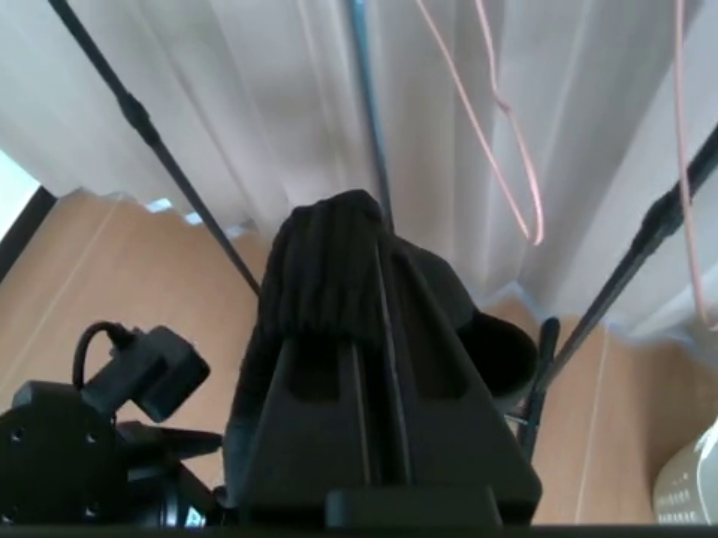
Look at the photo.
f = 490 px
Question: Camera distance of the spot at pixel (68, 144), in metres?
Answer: Approximately 1.462 metres.

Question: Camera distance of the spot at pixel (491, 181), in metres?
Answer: Approximately 0.900 metres.

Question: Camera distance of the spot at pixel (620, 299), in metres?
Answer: Approximately 1.218 metres.

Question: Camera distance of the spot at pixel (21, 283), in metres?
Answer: Approximately 1.668 metres.

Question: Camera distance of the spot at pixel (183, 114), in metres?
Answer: Approximately 1.097 metres.

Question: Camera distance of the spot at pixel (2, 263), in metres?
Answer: Approximately 1.675 metres.

